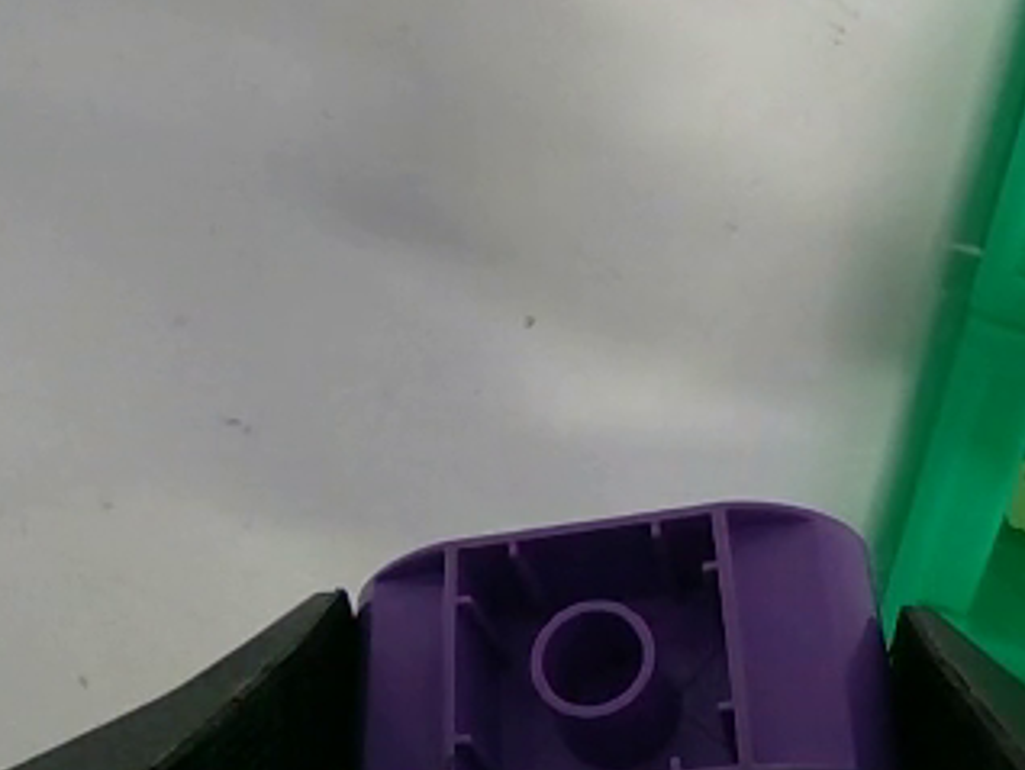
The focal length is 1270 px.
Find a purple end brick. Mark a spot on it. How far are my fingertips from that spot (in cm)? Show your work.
Where the fingertips would meet: pixel (628, 616), depth ≈ 14.9 cm
Purple end brick: pixel (665, 674), depth ≈ 12.8 cm
Forward = object depth - fingertip depth = 12.8 - 14.9 = -2.1 cm
Right of the fingertips ≈ 0.5 cm
Down from the fingertips ≈ 0.4 cm
Straight-line distance = sqrt(forward^2 + right^2 + down^2) = sqrt((-2.1)^2 + 0.5^2 + 0.4^2) = 2.2 cm
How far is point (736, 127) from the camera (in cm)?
33.2
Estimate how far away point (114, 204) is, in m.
0.255
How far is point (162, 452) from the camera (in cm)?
28.9
